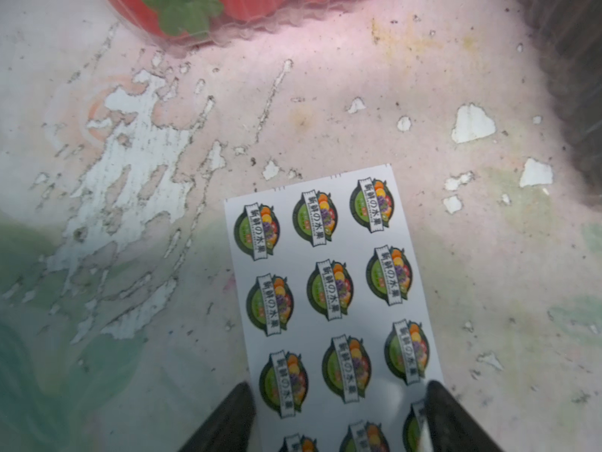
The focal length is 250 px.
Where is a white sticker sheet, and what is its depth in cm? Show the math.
Location: (342, 355)
Endpoints: (243, 331), (425, 304)
Span in pixels = sqrt((425 - 243)^2 + (331 - 304)^2) = 184 px
Physical span ≈ 7.3 cm
Depth = focal length * physical span / span in pixels = 250 * 7.3 / 184 = 9.9 cm
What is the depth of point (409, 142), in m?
0.113
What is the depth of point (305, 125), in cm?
11.2
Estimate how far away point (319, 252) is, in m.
0.104
